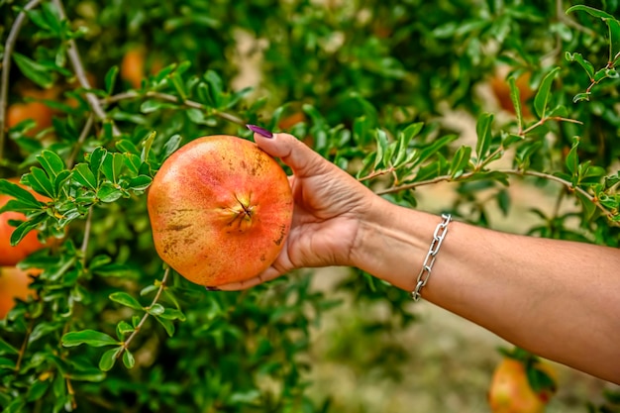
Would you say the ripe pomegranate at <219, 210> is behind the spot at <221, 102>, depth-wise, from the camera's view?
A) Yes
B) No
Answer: B) No
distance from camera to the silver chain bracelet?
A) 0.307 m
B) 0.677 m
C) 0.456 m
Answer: B) 0.677 m
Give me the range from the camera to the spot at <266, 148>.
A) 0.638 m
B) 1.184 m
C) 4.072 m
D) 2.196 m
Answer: A) 0.638 m
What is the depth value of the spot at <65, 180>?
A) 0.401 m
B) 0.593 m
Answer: B) 0.593 m
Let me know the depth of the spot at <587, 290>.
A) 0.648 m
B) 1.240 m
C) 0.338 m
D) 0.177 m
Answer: A) 0.648 m
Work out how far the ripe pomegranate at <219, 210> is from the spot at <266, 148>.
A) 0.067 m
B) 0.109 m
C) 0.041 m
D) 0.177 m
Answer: A) 0.067 m
